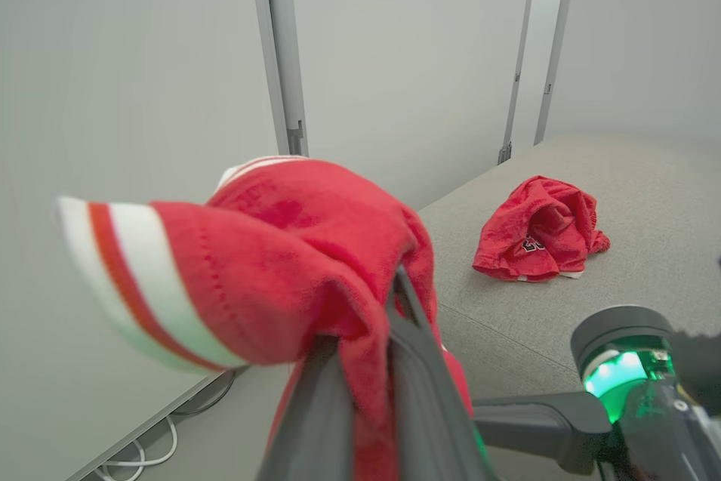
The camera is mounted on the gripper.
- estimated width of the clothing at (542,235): 14 cm
